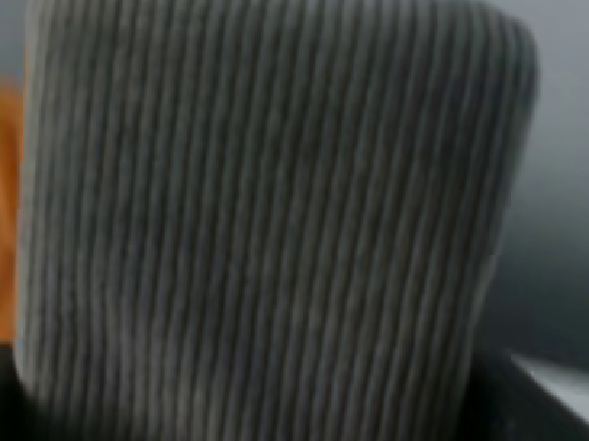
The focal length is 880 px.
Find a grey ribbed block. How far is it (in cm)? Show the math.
Pixel: (276, 212)
Edge pixels: (21, 214), (498, 236)
Span in pixels = √((498 − 21)² + (236 − 214)²) = 478 px
Real span ≈ 4.8 cm
Distance = focal length × real span / span in pixels = 880 × 4.8 / 478 = 8.8 cm
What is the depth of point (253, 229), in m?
0.088
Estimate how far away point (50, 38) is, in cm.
8.7
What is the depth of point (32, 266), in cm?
9.1
